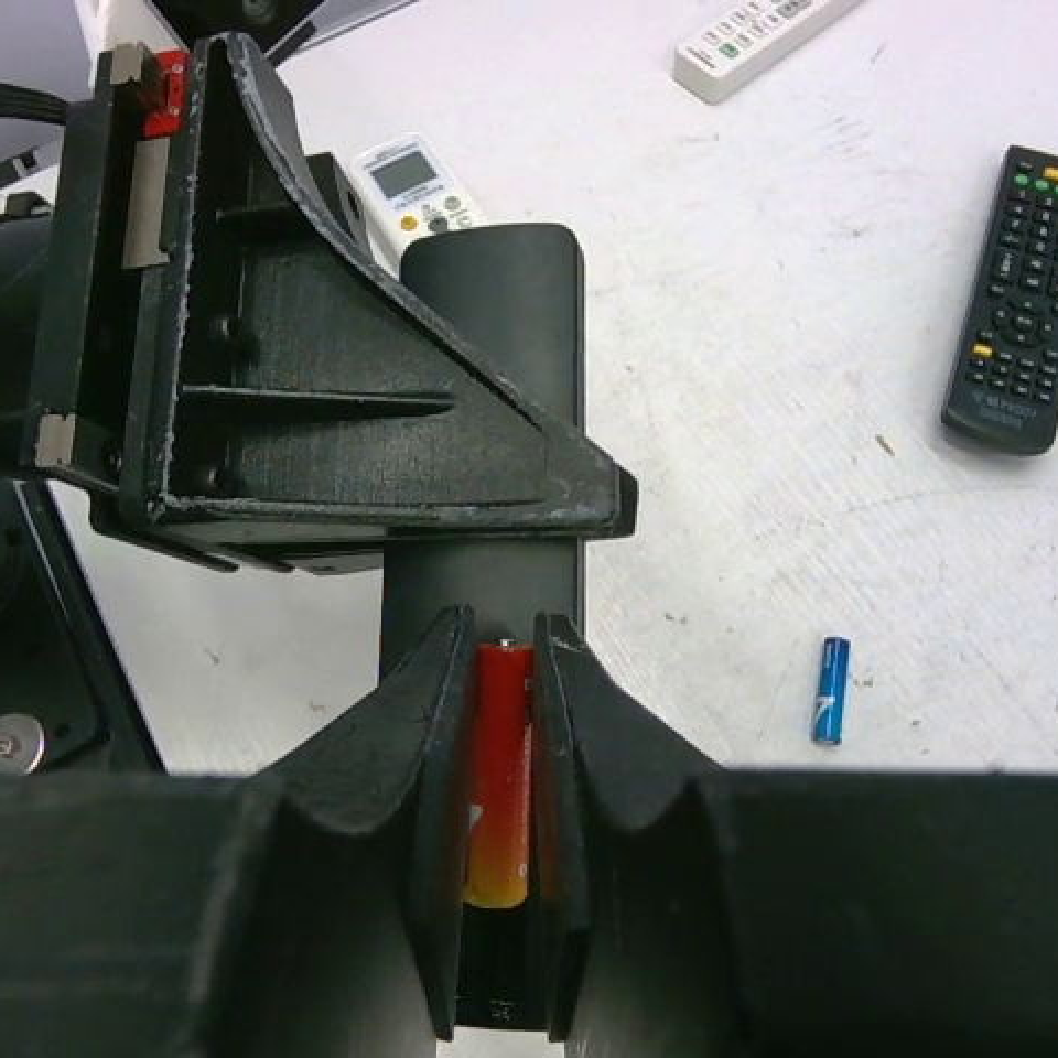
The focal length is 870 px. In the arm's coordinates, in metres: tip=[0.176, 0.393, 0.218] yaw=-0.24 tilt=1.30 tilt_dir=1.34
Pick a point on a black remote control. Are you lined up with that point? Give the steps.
Black remote control: pixel (1017, 336)
Spot straight below the gripper: (505, 645)
Gap right in the image ≈ 0.220 m
Gap up in the image ≈ 0.197 m
Image right, in the arm's axes = (cos(yaw), sin(yaw)) = (cos(-0.24), sin(-0.24)) = (0.971, -0.238)
Image up, in the arm's axes = (-sin(yaw), cos(yaw)) = (0.238, 0.971)
Move = gap right × image right + gap up × image up = 0.220 × (0.971, -0.238) + 0.197 × (0.238, 0.971) = (0.261, 0.139) m
Goal = tip + move = (0.176, 0.393) + (0.261, 0.139) = (0.437, 0.532) m
Distance to move = √(0.261² + 0.139²) = 0.296 m
Lined up (within 0.02 m)? 0.296 ≥ 0.02, so no
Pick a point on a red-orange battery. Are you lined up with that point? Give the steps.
Red-orange battery: pixel (497, 869)
Spot straight below the gripper: (505, 645)
Gap right in the image ≈ 0.000 m
Gap up in the image ≈ -0.037 m
Image right, in the arm's axes = (cos(yaw), sin(yaw)) = (cos(-0.24), sin(-0.24)) = (0.971, -0.238)
Image up, in the arm's axes = (-sin(yaw), cos(yaw)) = (0.238, 0.971)
Move = gap right × image right + gap up × image up = 0.000 × (0.971, -0.238) + (-0.037) × (0.238, 0.971) = (-0.009, -0.036) m
Goal = tip + move = (0.176, 0.393) + (-0.009, -0.036) = (0.167, 0.357) m
Distance to move = √((-0.009)² + (-0.036)²) = 0.037 m
Lined up (within 0.02 m)? 0.037 ≥ 0.02, so no
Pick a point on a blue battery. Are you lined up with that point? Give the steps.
Blue battery: pixel (836, 649)
Spot straight below the gripper: (505, 645)
Gap right in the image ≈ 0.123 m
Gap up in the image ≈ 0.058 m
Image right, in the arm's axes = (cos(yaw), sin(yaw)) = (cos(-0.24), sin(-0.24)) = (0.971, -0.238)
Image up, in the arm's axes = (-sin(yaw), cos(yaw)) = (0.238, 0.971)
Move = gap right × image right + gap up × image up = 0.123 × (0.971, -0.238) + 0.058 × (0.238, 0.971) = (0.133, 0.027) m
Goal = tip + move = (0.176, 0.393) + (0.133, 0.027) = (0.309, 0.420) m
Distance to move = √(0.133² + 0.027²) = 0.136 m
Lined up (within 0.02 m)? 0.136 ≥ 0.02, so no
